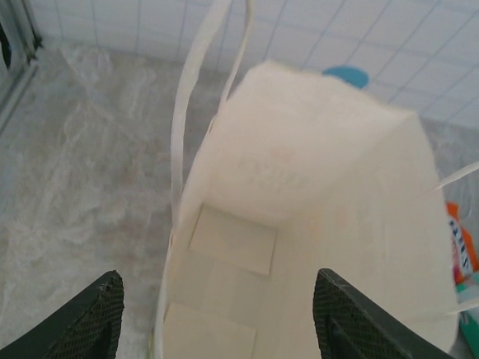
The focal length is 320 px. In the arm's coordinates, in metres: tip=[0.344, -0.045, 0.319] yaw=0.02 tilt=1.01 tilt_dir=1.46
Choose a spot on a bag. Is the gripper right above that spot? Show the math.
Bag: at (261, 216)
Going straight down, the gripper lands at: (163, 339)
Gap right in the image ~ 0.121 m
Gap up in the image ~ 0.149 m
Image right, in the arm's axes = (cos(yaw), sin(yaw)) = (cos(0.02), sin(0.02)) = (1.000, 0.020)
Image up, in the arm's axes = (-sin(yaw), cos(yaw)) = (-0.020, 1.000)
Move = gap right * image right + gap up * image up = 0.121 * (1.000, 0.020) + 0.149 * (-0.020, 1.000) = (0.118, 0.151) m
Target = tip + move = (0.344, -0.045) + (0.118, 0.151) = (0.462, 0.106) m
Distance to move = sqrt(0.118**2 + 0.151**2) = 0.192 m
Lined up (within 0.02 m)? 0.192 >= 0.02, so no
